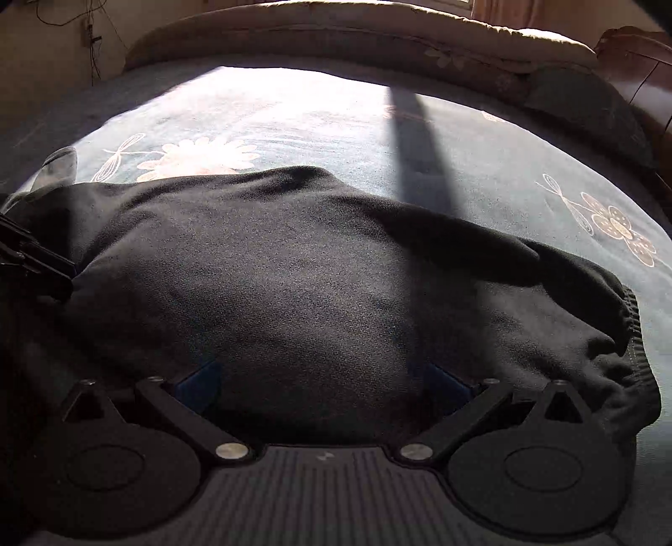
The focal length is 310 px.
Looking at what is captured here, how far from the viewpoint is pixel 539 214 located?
281 millimetres

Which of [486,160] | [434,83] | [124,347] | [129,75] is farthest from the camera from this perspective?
[129,75]

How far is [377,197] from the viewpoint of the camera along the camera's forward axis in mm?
241

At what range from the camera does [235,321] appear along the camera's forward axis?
176 mm

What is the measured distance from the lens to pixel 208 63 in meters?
0.74

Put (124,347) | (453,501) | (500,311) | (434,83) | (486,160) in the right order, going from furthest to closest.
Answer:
1. (434,83)
2. (486,160)
3. (500,311)
4. (124,347)
5. (453,501)

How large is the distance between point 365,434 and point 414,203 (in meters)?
0.20

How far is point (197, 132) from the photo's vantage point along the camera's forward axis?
365mm

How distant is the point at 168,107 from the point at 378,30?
66.4 centimetres

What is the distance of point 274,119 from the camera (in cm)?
39.2

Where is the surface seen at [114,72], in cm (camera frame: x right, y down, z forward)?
(-129.7, -132.5, 122.8)

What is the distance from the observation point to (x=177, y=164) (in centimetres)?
30.5

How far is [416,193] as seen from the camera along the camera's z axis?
0.913 ft

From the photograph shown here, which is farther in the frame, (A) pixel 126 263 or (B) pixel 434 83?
(B) pixel 434 83

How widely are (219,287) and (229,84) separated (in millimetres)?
570

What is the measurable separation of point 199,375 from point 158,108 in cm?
57.1

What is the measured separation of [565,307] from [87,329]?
1.124 ft

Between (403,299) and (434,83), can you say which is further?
(434,83)

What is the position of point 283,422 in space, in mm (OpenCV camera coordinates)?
(-21, 66, 145)

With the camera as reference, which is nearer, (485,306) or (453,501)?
(453,501)

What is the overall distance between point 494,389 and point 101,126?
67.8cm

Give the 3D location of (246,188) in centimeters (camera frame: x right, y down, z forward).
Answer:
(-6.6, -8.3, 24.5)

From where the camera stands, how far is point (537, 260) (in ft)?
0.68
